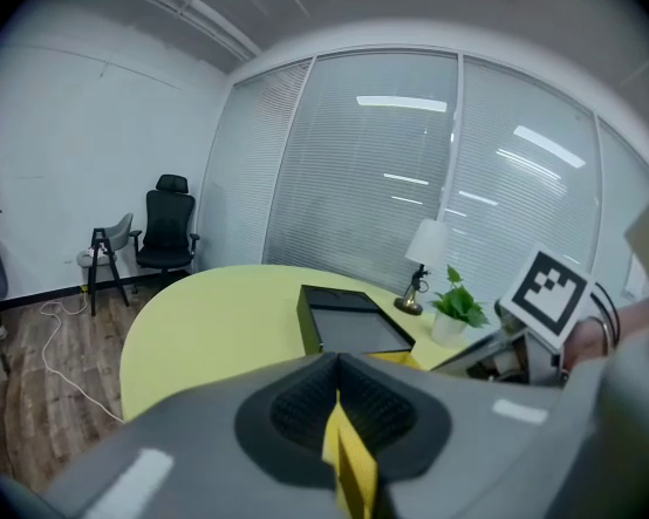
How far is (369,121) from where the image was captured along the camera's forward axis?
0.919 m

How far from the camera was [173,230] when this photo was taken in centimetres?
153.3

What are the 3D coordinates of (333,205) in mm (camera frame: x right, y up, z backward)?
(53, 334, -1066)

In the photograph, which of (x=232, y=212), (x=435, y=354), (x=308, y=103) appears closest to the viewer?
(x=435, y=354)

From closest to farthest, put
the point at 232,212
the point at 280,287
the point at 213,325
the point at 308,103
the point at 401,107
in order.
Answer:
the point at 213,325, the point at 280,287, the point at 401,107, the point at 308,103, the point at 232,212

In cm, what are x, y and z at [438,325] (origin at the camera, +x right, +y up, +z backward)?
(34.6, -19.9, -45.8)

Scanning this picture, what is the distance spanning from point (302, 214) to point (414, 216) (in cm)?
68.9

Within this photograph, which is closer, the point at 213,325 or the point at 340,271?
the point at 213,325

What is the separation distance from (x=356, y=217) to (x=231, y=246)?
1133mm

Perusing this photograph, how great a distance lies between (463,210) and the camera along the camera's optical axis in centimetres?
75.8

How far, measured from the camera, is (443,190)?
0.787 metres

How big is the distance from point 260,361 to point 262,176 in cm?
134.8

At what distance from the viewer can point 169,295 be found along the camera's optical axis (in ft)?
1.231

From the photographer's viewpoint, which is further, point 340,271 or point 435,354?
point 340,271

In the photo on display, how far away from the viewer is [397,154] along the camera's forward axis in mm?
877

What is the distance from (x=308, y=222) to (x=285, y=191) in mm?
302

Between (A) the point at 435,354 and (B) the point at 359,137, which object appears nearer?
(A) the point at 435,354

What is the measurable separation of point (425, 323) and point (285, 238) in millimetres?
1003

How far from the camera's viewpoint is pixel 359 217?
1005mm

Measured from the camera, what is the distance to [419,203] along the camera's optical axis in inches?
33.67

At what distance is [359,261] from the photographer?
1023 mm

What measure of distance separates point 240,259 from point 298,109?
1291 millimetres

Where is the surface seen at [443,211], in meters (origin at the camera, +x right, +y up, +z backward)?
(0.613, 0.254, -0.795)
